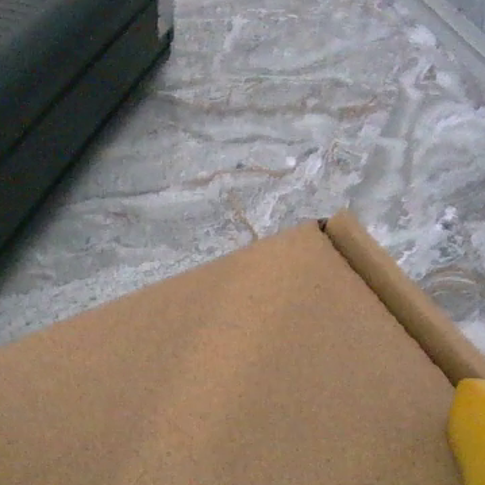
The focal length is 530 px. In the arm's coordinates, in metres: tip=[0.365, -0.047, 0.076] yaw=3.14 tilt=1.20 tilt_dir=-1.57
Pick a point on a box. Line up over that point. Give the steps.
Box: at (265, 392)
Spot straight below the gripper: (190, 423)
Error right in the picture ~ 0.014 m
Error up in the picture ~ 0.006 m
Picture right, in the arm's axes = (cos(yaw), sin(yaw)) = (cos(3.14), sin(3.14)) = (-1.000, 0.002)
Picture up, in the arm's axes = (-sin(yaw), cos(yaw)) = (-0.002, -1.000)
Move = error right * picture right + error up * picture up = 0.014 * (-1.000, 0.002) + 0.006 * (-0.002, -1.000) = (-0.014, -0.006) m
Target = tip + move = (0.365, -0.047) + (-0.014, -0.006) = (0.351, -0.053) m
Length of the move = sqrt((-0.014)**2 + (-0.006)**2) = 0.015 m
Lined up before moving (within 0.02 m)? 0.015 < 0.02, so yes
